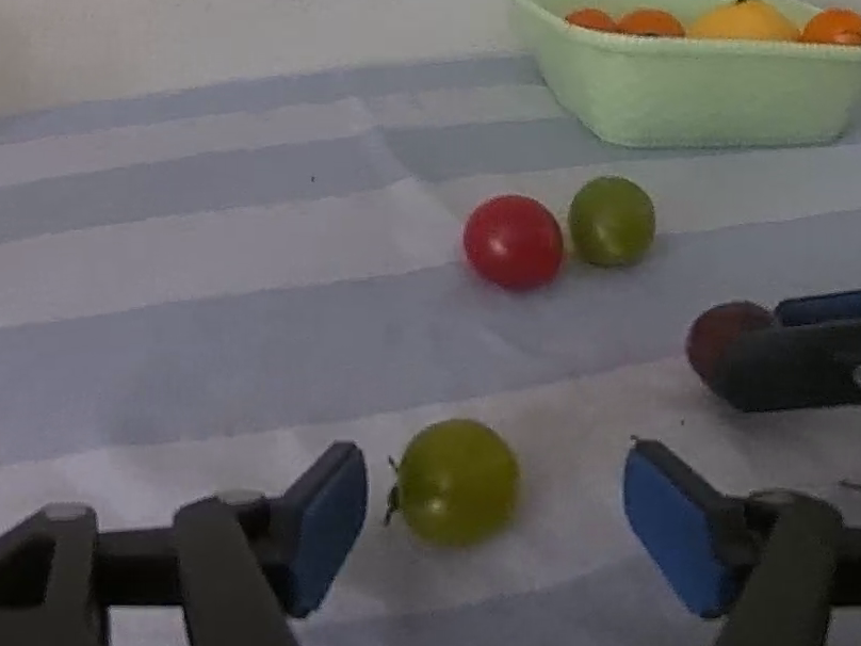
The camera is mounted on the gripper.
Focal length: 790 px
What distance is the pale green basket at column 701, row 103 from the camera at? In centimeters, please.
approximately 33 cm
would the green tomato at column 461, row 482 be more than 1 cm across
yes
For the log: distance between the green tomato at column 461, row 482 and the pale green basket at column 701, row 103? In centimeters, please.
approximately 23 cm
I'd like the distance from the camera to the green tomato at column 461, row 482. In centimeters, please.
approximately 16 cm
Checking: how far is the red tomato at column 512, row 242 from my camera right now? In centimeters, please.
approximately 24 cm
